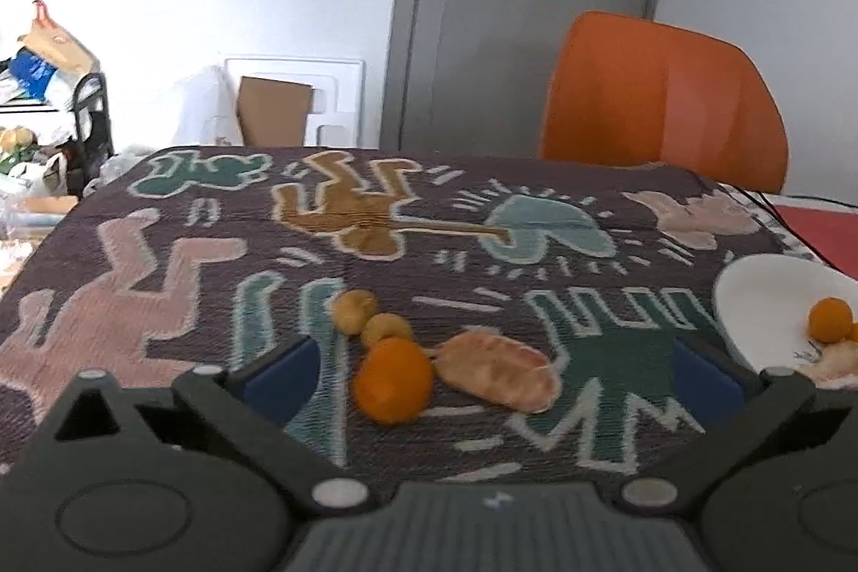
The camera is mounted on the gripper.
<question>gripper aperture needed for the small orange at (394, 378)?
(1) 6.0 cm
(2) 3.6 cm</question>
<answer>(2) 3.6 cm</answer>
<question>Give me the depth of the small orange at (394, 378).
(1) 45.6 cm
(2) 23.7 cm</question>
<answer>(2) 23.7 cm</answer>
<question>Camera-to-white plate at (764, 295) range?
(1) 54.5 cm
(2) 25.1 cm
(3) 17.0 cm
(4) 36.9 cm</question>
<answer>(4) 36.9 cm</answer>
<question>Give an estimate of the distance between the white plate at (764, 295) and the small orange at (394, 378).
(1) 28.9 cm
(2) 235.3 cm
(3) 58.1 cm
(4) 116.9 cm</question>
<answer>(1) 28.9 cm</answer>
